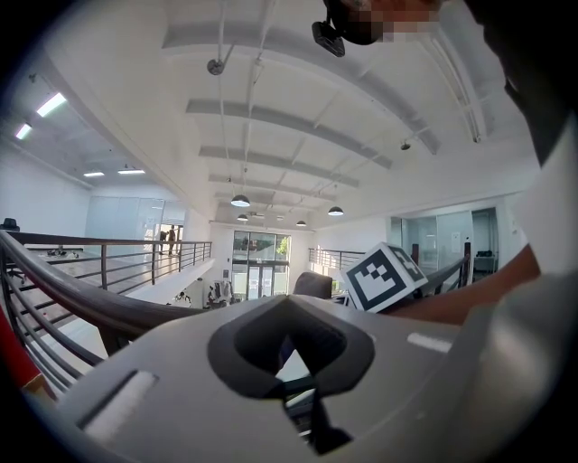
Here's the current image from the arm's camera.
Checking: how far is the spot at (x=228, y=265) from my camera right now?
The camera is 6472 mm from the spot at (x=228, y=265).
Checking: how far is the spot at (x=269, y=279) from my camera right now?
The camera is 6965 mm from the spot at (x=269, y=279).
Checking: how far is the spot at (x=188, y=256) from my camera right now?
The camera is 3864 mm from the spot at (x=188, y=256).
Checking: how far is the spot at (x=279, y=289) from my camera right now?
The camera is 7071 mm from the spot at (x=279, y=289).
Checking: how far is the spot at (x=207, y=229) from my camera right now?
The camera is 5906 mm from the spot at (x=207, y=229).
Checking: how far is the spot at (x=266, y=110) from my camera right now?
The camera is 2142 mm from the spot at (x=266, y=110).
